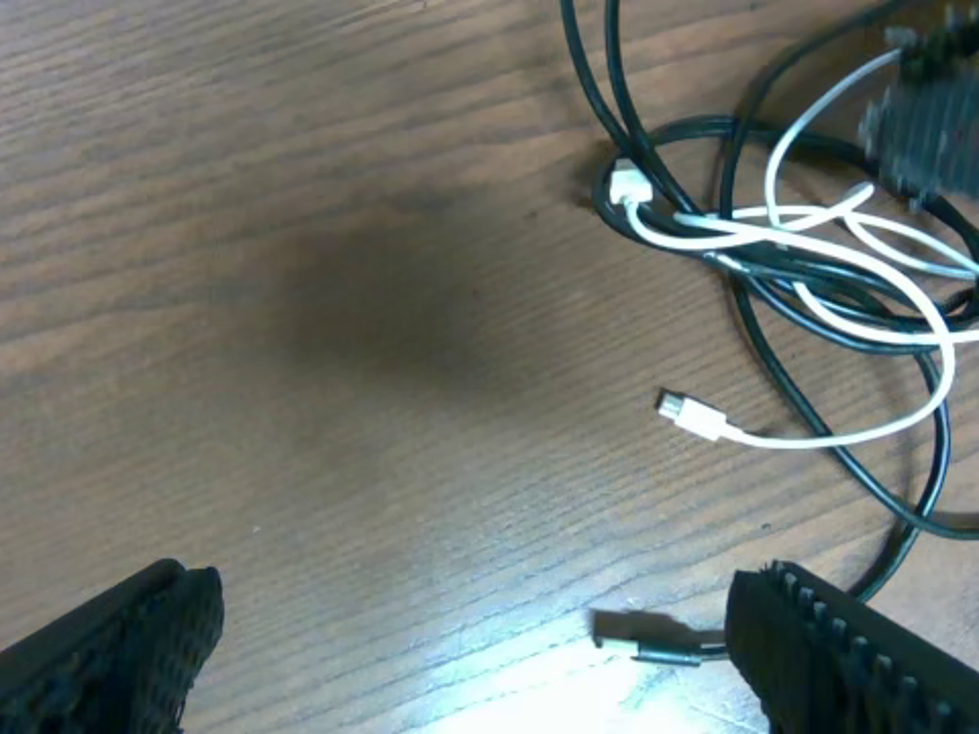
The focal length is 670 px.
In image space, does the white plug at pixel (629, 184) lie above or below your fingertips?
The white plug at pixel (629, 184) appears above the fingertips in the picture.
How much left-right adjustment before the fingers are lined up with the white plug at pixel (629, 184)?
Best guess: 2.2 inches to the right.
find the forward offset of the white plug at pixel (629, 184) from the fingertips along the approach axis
Roughly 7.1 inches ahead of the tips.
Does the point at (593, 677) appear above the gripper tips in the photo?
No.
